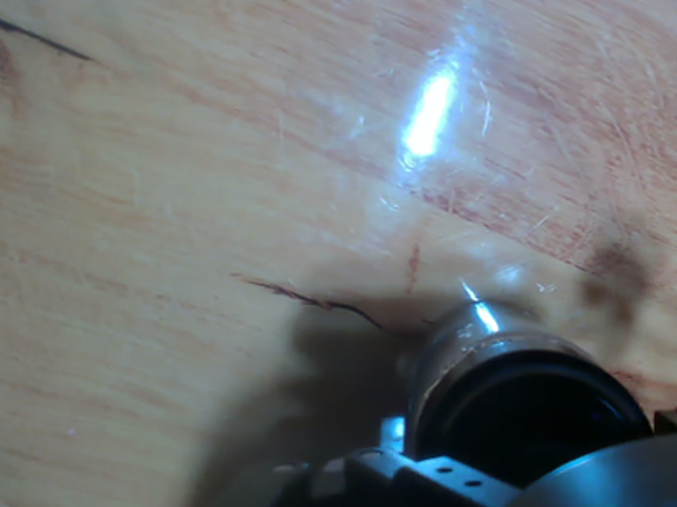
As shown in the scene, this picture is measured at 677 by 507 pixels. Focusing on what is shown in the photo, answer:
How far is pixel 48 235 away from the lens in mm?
311

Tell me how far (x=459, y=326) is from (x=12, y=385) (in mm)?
185

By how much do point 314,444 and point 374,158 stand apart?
12.1 centimetres

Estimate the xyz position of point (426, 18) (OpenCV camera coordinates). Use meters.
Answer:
(0.035, -0.094, 0.295)

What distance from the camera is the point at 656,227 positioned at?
29.3 centimetres

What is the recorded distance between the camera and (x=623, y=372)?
0.298 m

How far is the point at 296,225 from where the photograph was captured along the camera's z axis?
0.998 ft

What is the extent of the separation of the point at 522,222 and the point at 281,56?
119mm

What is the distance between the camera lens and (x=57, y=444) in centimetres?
31.6

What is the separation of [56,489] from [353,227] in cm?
16.4

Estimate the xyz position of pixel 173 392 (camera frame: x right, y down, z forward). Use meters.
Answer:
(-0.067, 0.057, 0.312)

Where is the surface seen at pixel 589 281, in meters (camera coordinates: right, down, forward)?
(0.103, 0.011, 0.297)

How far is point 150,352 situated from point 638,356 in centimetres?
20.1

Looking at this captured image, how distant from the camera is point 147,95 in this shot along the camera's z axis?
0.305 metres

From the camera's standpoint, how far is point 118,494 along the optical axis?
1.036ft

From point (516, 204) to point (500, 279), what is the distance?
0.032m

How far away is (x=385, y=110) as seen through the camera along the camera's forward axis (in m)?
0.299

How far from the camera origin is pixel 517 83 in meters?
0.294
